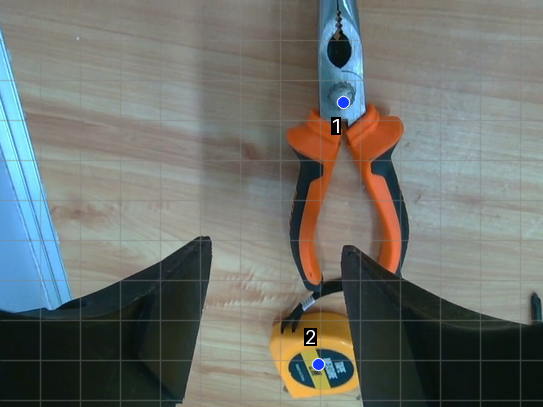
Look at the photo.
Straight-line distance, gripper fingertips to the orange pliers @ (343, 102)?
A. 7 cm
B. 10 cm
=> A
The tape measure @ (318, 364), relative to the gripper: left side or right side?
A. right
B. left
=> A
